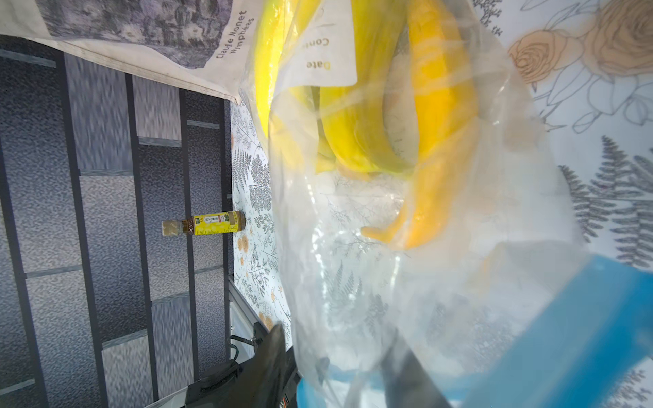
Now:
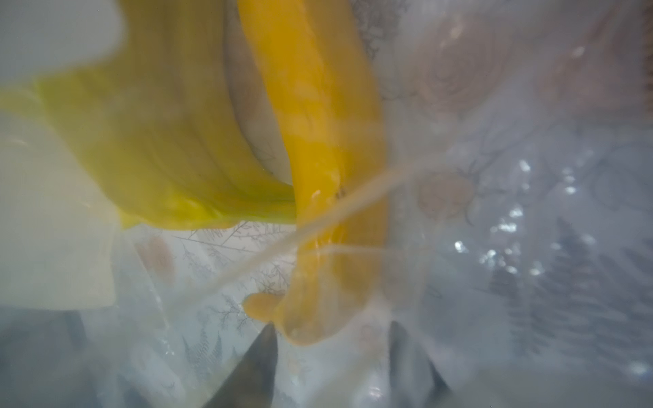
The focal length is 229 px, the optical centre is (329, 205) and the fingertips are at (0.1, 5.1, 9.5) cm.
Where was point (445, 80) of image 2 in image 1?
[523, 67]
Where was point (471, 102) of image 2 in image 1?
[540, 77]
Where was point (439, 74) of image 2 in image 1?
[519, 64]
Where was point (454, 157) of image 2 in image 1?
[528, 110]
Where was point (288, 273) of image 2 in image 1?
[399, 208]
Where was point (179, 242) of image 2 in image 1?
[325, 198]
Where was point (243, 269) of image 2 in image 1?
[370, 209]
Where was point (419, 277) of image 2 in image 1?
[494, 197]
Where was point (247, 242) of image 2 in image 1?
[376, 189]
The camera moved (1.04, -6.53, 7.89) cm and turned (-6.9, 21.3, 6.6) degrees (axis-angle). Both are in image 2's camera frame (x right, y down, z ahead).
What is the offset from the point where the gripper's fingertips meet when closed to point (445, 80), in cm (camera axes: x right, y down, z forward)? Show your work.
In image 1: (523, 67)
Lens distortion: small
Without the rotation = (523, 67) rotated by (6.9, -21.3, -6.6) degrees = (401, 44)
Shift in x = 401 - 445 = -44 px
Pixels from centre = 401 - 329 = 72 px
Depth = (focal length * move right - pixels from centre * move ahead) / shift = (229 * 1.04 - 72 * 7.89) / (-44) = (238.16 - 568.08) / (-44) = -329.92 / (-44) = 7.5 cm
Right of the camera: about 3.8 cm
Down from the camera: about -3.8 cm
Offset = (right, down, depth) - fingertips = (3.8, -3.8, 7.5) - (0.1, 5.1, 9.5) = (3.7, -8.9, -2.0) cm
If I closed now, would that point be between the fingertips? no
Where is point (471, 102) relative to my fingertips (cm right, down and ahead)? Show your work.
In image 1: (540, 77)
Lens distortion: small
Without the rotation = (540, 77) rotated by (6.9, -21.3, -6.6) degrees = (414, 55)
Shift in x = 414 - 471 = -57 px
Pixels from centre = 414 - 329 = 85 px
Depth = (focal length * move right - pixels from centre * move ahead) / shift = (229 * 1.04 - 85 * 7.89) / (-57) = (238.16 - 670.65) / (-57) = -432.49 / (-57) = 7.6 cm
Right of the camera: about 4.7 cm
Down from the camera: about -3.2 cm
Offset = (right, down, depth) - fingertips = (4.7, -3.2, 7.6) - (0.1, 5.1, 9.5) = (4.6, -8.3, -1.9) cm
If I closed now, would that point be between the fingertips? no
